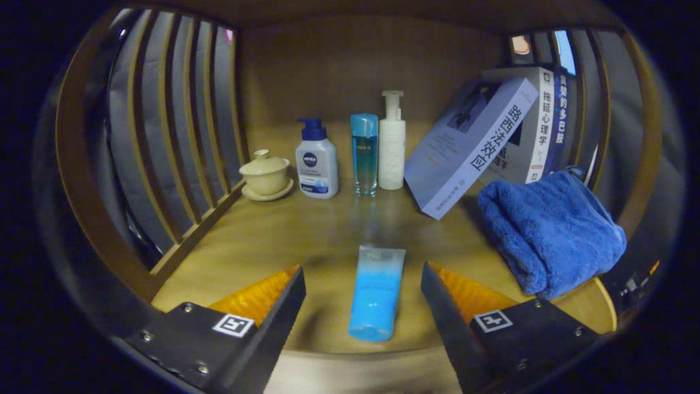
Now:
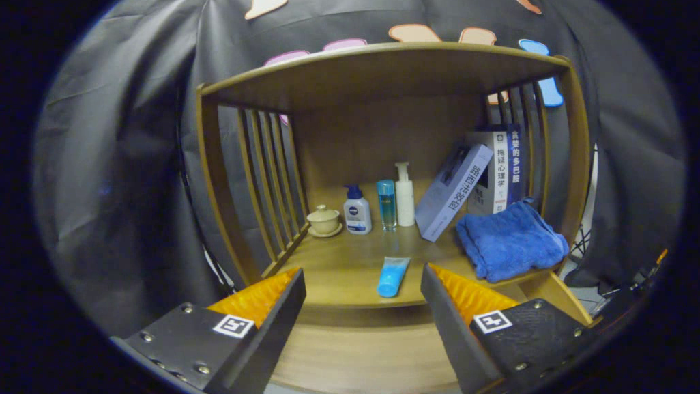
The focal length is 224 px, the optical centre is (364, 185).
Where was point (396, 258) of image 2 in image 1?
[379, 249]
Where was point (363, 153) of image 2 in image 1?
[333, 78]
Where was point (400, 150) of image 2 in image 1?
[388, 81]
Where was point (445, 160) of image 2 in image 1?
[453, 100]
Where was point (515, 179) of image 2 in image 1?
[559, 138]
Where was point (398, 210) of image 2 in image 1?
[381, 163]
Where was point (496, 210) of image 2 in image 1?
[530, 179]
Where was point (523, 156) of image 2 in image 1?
[570, 110]
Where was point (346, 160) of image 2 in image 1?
[307, 87]
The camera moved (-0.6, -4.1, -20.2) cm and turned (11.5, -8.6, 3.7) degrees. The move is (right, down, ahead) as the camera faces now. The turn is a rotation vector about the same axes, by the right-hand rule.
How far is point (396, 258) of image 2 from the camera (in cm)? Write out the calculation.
In image 1: (379, 249)
Lens distortion: too large to triangulate
Depth by eye ~ 40.7 cm
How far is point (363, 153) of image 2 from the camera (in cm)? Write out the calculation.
In image 1: (333, 78)
Lens distortion: too large to triangulate
Depth by eye ~ 58.8 cm
